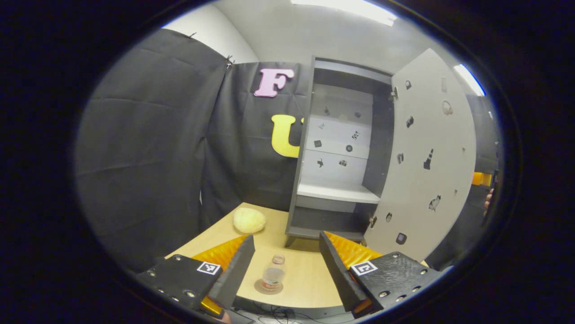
Camera-to-point (234, 234) range? A rough figure will do.
Answer: about 635 mm
How far do you reckon point (207, 230) is from point (362, 76)? A rough figure will do.
Answer: about 1164 mm
please estimate depth for point (207, 230)
A rough figure will do.
Answer: about 607 mm
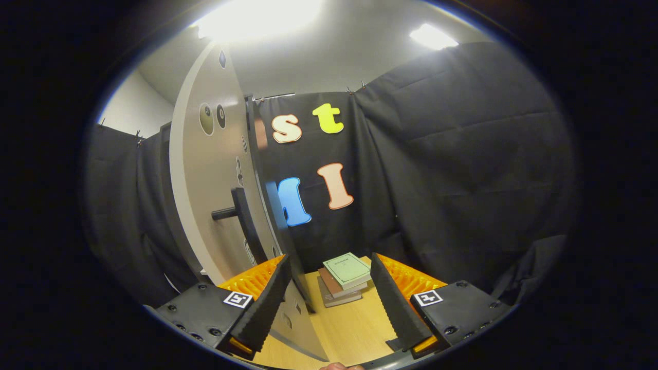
Camera-to-point (412, 97) range? A rough figure will do.
Answer: about 633 mm
How far do you reckon point (320, 110) is from point (412, 97)? A rough figure will do.
Answer: about 633 mm
please estimate depth for point (320, 110)
A rough figure will do.
Answer: about 1026 mm
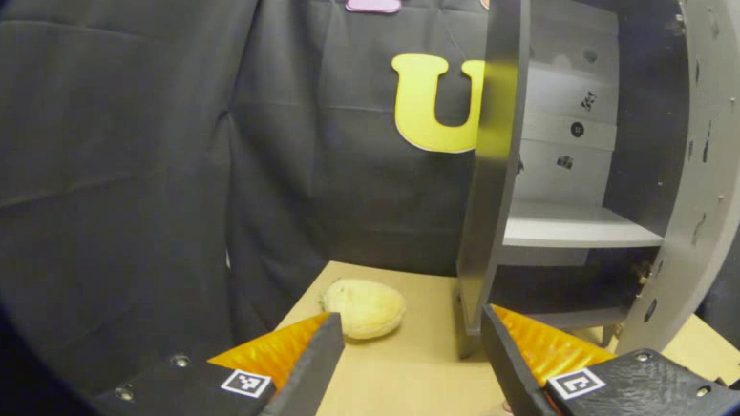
Camera-to-point (264, 16) range? A rough figure will do.
Answer: about 763 mm
How far do you reckon point (280, 286) is from point (223, 206)? A rough figure will do.
Answer: about 392 mm
please estimate depth for point (396, 139)
A rough figure will do.
Answer: about 838 mm
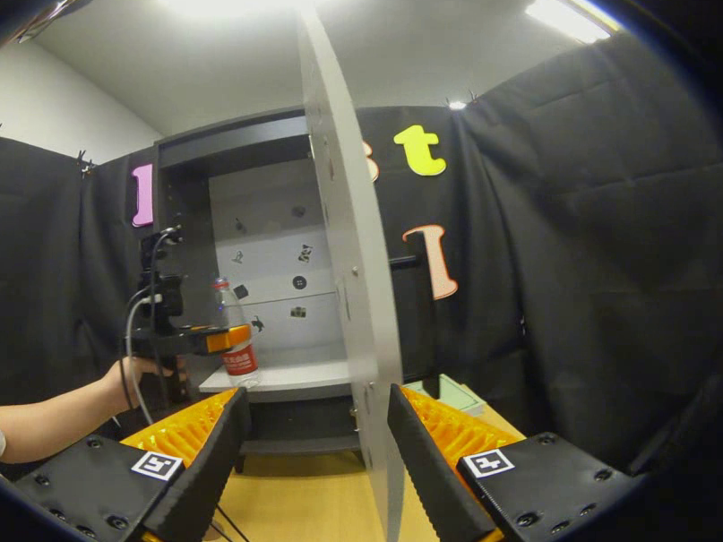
Camera-to-point (226, 189) range? A rough figure will do.
Answer: about 668 mm
How far do you reckon point (427, 155) is from point (101, 256)? A rough figure will do.
Answer: about 1301 mm
please estimate depth for point (447, 370)
A rough figure will do.
Answer: about 981 mm
